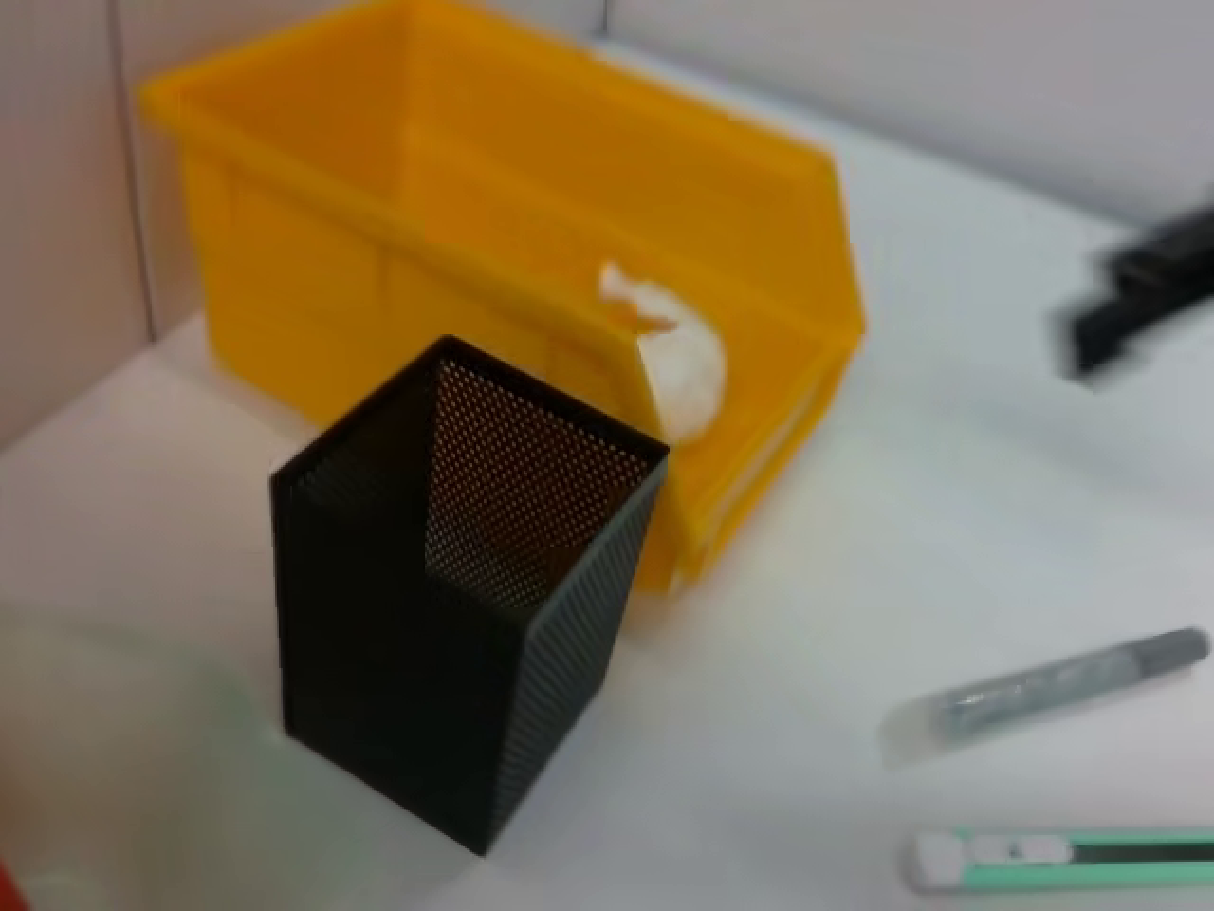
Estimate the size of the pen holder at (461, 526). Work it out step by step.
Actual span: about 12.9 cm
Edges: (326, 755), (557, 391)
Span in pixels = sqrt((557 - 326)^2 + (755 - 391)^2) = 431 px
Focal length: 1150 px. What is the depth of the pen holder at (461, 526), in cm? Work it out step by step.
Distance = focal length * actual span / span in pixels = 1150 * 12.9 / 431 = 34.4 cm
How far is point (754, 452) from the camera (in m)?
0.38
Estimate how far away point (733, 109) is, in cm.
68.4
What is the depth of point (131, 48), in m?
0.38
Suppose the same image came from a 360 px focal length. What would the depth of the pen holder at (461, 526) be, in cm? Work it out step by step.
Distance = focal length * actual span / span in pixels = 360 * 12.9 / 431 = 10.8 cm
